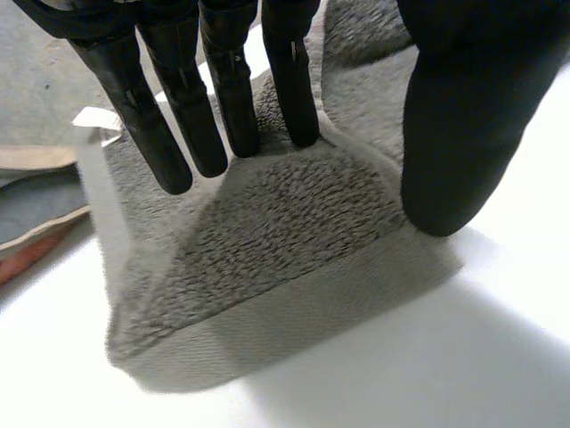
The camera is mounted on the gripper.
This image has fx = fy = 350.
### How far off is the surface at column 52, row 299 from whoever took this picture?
~221 mm

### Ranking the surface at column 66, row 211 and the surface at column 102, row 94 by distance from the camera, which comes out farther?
The surface at column 102, row 94

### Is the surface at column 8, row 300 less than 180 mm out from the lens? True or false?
False

